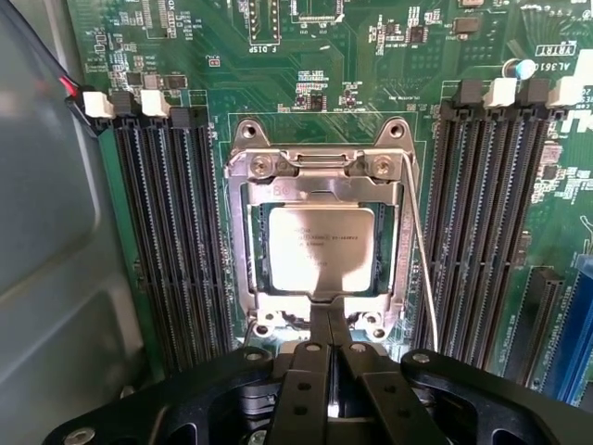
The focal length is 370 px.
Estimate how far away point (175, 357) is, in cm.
19.1
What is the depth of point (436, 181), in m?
0.142
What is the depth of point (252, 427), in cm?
10.1
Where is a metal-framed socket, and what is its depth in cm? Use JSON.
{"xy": [243, 243], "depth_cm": 16.0}
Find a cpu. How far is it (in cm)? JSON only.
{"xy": [320, 248], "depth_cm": 15.2}
